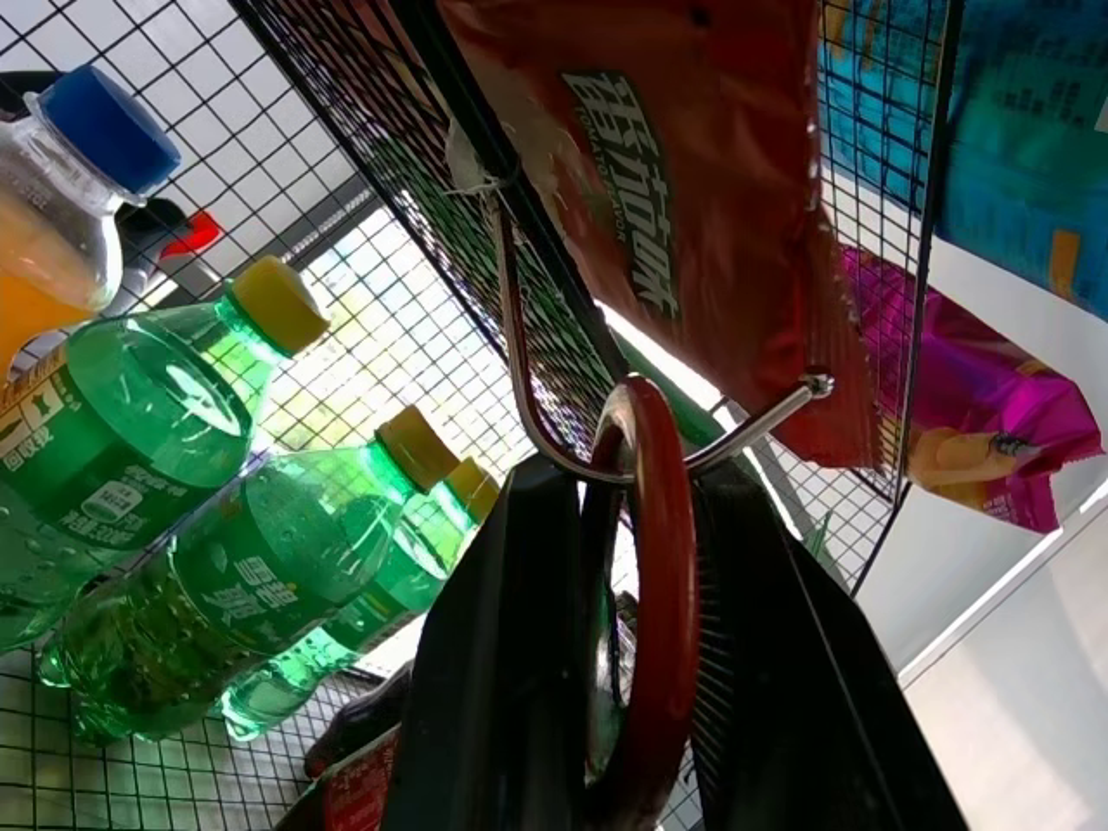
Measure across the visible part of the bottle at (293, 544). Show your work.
Real size ~ 15.7 cm
Opposite edges: (74, 707), (437, 438)
Size in pixels = sqrt((437 - 74)**2 + (707 - 438)**2) = 452 px
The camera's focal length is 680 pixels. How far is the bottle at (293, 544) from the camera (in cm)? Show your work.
Distance = focal length * real size / size in pixels = 680 * 15.7 / 452 = 23.6 cm
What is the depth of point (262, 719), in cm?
30.2
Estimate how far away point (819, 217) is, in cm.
7.2
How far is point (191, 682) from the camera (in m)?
0.24
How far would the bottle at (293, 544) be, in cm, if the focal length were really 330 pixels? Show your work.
Distance = focal length * real size / size in pixels = 330 * 15.7 / 452 = 11.5 cm
